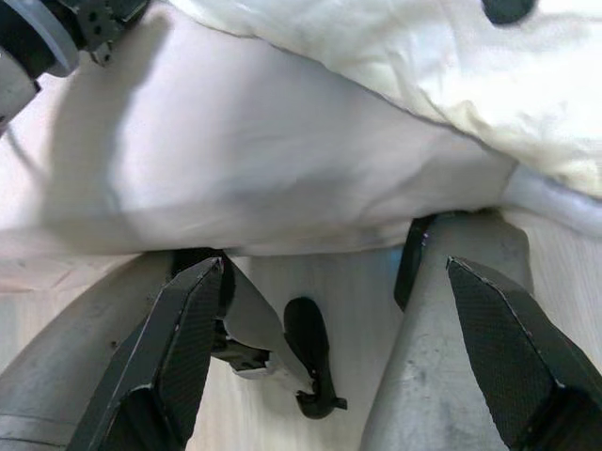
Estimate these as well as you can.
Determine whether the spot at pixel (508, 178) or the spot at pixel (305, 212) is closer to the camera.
The spot at pixel (508, 178).
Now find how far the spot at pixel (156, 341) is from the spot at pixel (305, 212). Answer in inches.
8.6 inches.
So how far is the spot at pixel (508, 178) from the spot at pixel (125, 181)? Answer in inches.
10.9 inches.
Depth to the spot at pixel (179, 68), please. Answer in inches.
11.3 inches.
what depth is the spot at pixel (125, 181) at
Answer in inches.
11.7 inches.
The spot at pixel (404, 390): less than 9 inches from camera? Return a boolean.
True
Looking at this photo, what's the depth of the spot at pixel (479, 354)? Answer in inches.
3.7 inches.
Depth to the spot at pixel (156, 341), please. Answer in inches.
2.9 inches.
